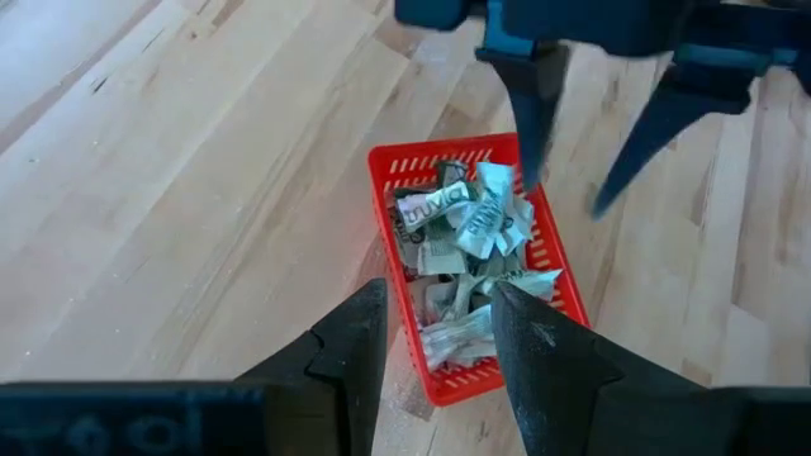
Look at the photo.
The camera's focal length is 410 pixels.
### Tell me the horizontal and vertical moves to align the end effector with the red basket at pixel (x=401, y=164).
16 millimetres to the left; 6 millimetres up.

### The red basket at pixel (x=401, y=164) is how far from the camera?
About 267 millimetres.

